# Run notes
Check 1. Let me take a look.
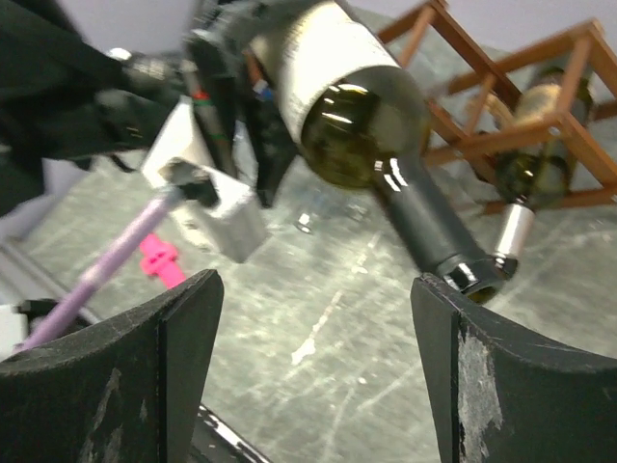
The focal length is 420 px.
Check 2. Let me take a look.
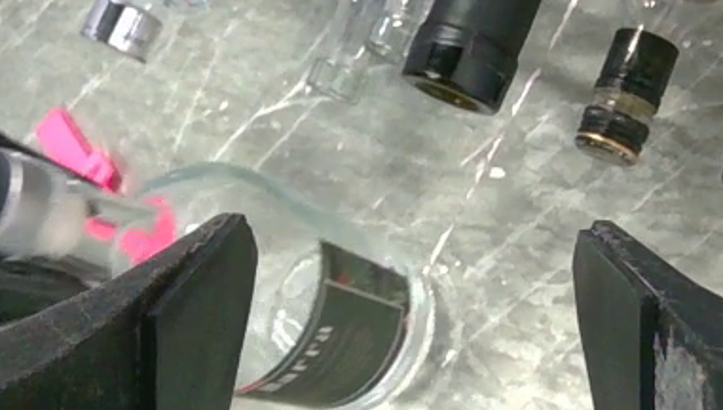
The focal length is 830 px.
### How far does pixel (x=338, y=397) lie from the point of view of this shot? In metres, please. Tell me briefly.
The depth is 0.369 m.

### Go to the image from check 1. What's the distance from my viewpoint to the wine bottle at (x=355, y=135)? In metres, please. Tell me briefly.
Looks like 0.207 m.

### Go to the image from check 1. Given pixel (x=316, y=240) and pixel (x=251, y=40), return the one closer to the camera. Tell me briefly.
That would be pixel (x=251, y=40).

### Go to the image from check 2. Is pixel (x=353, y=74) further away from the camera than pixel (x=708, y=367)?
Yes

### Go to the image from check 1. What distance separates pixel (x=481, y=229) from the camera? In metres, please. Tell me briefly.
I'd estimate 0.553 m.

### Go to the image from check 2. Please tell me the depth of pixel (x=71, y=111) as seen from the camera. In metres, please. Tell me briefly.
0.636 m or so.

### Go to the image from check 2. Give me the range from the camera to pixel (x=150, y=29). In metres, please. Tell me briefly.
Pixel (x=150, y=29) sits about 0.410 m away.

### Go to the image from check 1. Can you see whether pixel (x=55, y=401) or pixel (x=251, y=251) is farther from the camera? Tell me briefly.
Pixel (x=251, y=251) is the farther one.

